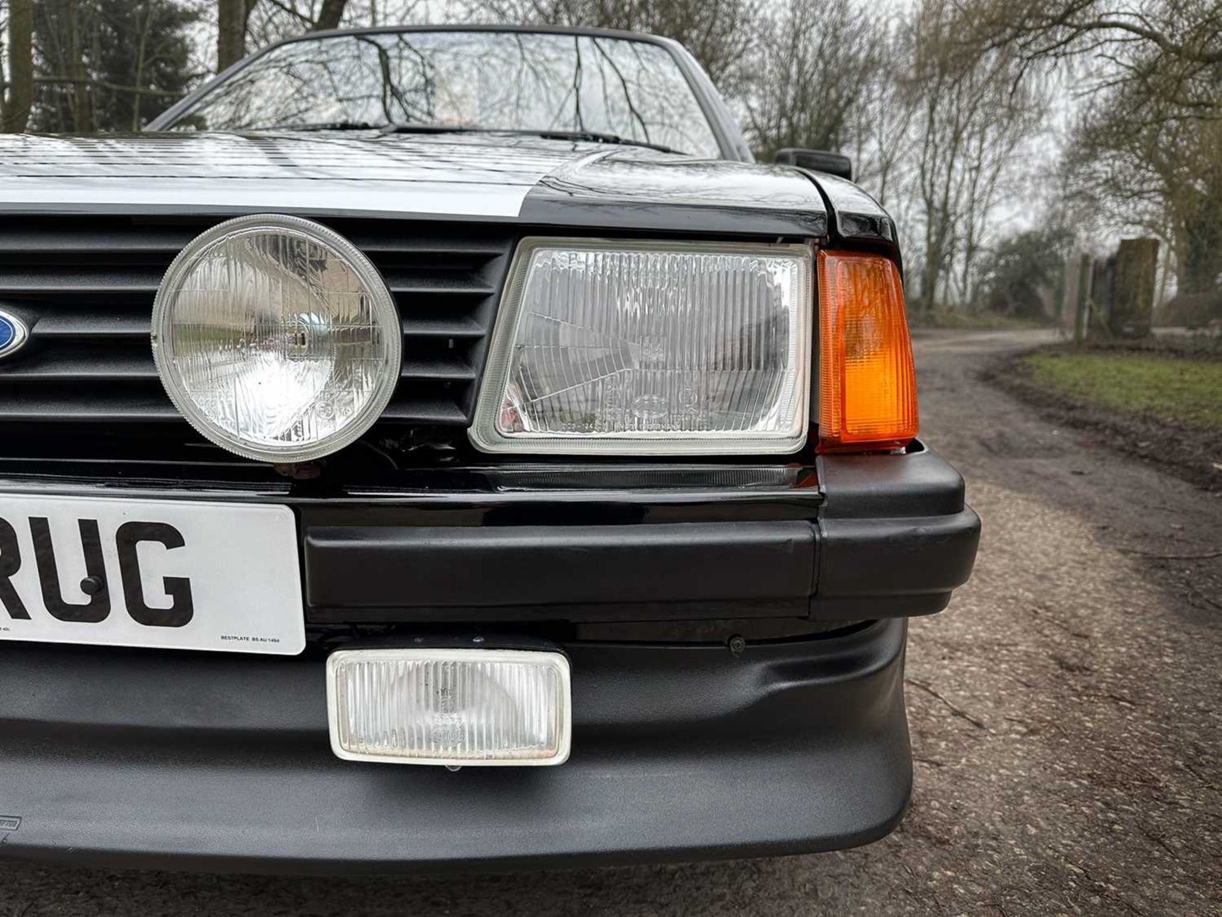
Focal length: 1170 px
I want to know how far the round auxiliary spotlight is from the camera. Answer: 86 cm, roughly.
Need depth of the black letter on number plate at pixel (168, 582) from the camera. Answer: The depth is 88 cm.
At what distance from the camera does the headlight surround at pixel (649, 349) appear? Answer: Close to 93 cm.
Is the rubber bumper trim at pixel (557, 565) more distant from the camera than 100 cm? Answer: no
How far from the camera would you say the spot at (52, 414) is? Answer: 90 cm.
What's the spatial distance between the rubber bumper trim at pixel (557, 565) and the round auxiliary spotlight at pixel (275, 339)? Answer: roughly 27 cm
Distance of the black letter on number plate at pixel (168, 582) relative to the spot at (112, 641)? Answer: That's roughly 7 cm.
